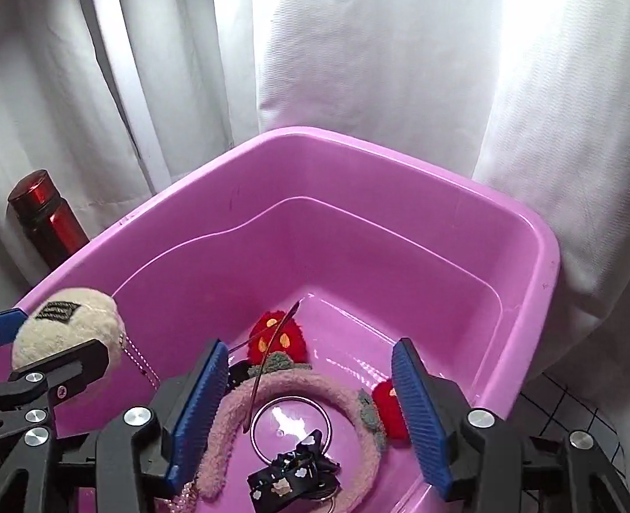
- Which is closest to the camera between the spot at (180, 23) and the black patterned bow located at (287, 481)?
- the black patterned bow located at (287, 481)
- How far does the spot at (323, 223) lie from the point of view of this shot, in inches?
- 13 inches
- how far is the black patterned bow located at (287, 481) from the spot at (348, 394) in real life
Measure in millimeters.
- 93 millimeters
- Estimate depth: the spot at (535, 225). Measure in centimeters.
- 19 centimeters
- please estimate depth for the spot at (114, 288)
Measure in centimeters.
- 23 centimeters
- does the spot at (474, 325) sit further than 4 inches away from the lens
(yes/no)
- yes
